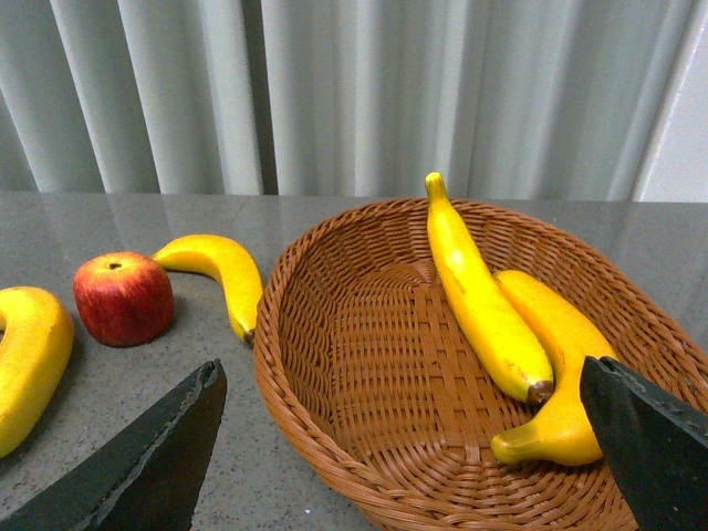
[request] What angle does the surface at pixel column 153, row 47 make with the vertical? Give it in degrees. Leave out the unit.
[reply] 3
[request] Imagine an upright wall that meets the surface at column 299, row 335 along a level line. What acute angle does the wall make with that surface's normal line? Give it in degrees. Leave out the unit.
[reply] 58
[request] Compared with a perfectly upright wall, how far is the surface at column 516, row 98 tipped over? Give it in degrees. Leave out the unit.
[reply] 4
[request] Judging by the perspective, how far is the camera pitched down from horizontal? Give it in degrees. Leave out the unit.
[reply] 29
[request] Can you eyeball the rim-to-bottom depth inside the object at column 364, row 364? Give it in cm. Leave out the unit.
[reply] 5.8
